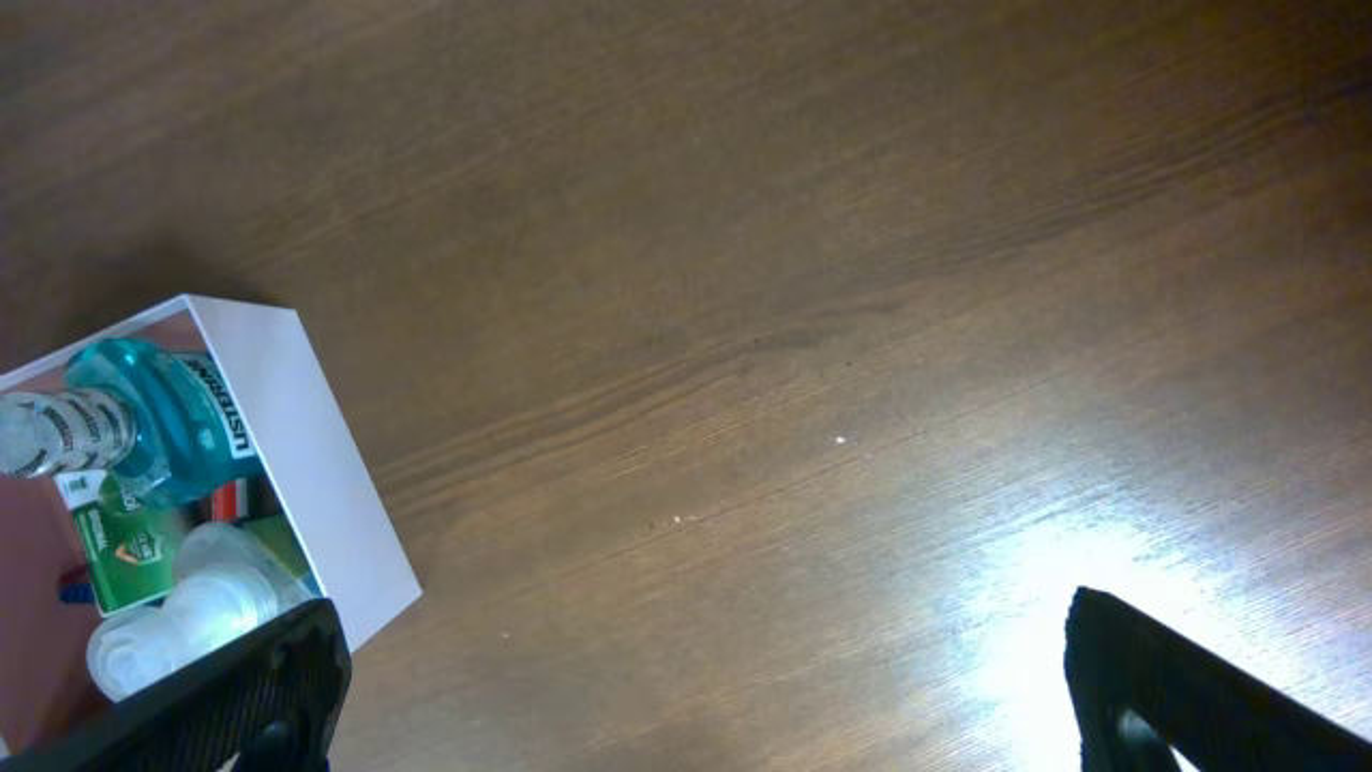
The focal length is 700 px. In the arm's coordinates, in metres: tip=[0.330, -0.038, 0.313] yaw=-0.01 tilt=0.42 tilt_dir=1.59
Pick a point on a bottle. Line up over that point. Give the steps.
Bottle: at (144, 421)
Where the gripper would land: (688, 438)
Offset right in the picture ≈ -0.225 m
Offset up in the picture ≈ 0.017 m
Picture right, in the arm's axes = (cos(yaw), sin(yaw)) = (cos(-0.01), sin(-0.01)) = (1.000, -0.010)
Picture up, in the arm's axes = (-sin(yaw), cos(yaw)) = (0.010, 1.000)
Move = offset right * picture right + offset up * picture up = -0.225 * (1.000, -0.010) + 0.017 * (0.010, 1.000) = (-0.225, 0.019) m
New position = tip + move = (0.330, -0.038) + (-0.225, 0.019) = (0.105, -0.019) m
Length of the move = sqrt((-0.225)^2 + 0.019^2) = 0.226 m
Lined up before the move (within 0.02 m)? 0.226 >= 0.02, so no
